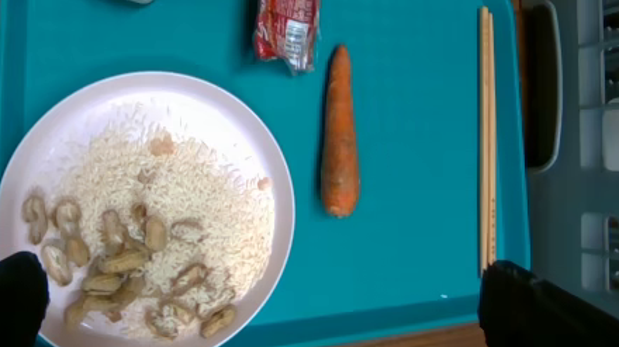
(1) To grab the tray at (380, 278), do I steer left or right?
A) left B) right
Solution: B
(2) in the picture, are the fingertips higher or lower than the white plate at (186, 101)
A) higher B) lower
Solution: B
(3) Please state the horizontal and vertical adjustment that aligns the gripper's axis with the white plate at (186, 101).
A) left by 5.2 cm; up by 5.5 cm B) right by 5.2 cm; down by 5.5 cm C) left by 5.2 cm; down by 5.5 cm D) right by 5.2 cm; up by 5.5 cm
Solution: C
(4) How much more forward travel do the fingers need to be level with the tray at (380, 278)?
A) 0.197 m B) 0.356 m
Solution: A
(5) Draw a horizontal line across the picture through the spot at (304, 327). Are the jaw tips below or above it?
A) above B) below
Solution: A
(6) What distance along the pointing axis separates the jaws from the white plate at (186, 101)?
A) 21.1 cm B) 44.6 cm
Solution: A
